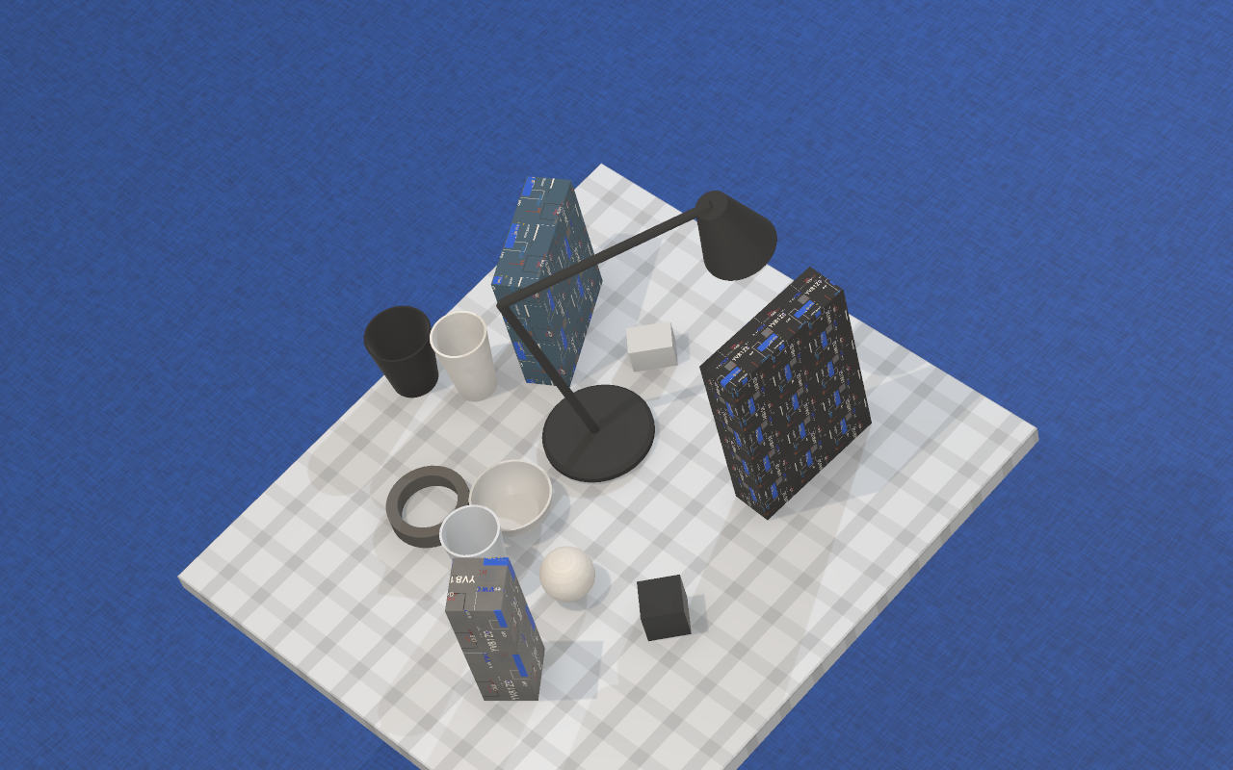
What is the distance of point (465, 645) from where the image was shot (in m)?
3.70

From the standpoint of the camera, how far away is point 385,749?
14.874 feet

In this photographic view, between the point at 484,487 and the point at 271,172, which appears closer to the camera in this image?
the point at 484,487

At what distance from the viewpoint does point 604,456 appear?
395.2 cm

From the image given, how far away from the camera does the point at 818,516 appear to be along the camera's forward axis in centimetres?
386.7

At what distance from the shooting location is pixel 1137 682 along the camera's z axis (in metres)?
4.38

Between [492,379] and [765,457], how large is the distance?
16.75 inches

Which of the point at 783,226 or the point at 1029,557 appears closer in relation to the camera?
the point at 1029,557

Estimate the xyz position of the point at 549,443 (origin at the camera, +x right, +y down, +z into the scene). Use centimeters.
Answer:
(-8.2, 7.2, 397.9)

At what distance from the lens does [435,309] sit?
195.62 inches

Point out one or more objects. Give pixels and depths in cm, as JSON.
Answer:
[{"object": "block", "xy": [651, 346], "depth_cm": 400.7}]

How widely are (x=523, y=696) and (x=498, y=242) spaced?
4.501 ft

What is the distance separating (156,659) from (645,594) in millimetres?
1156

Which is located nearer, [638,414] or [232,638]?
[638,414]

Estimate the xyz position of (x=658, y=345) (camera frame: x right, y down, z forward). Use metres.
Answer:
(0.052, -0.050, 4.007)

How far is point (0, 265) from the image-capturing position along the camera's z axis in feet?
17.01

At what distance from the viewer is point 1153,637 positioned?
4411 millimetres

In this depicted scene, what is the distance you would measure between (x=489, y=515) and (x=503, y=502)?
0.419 ft
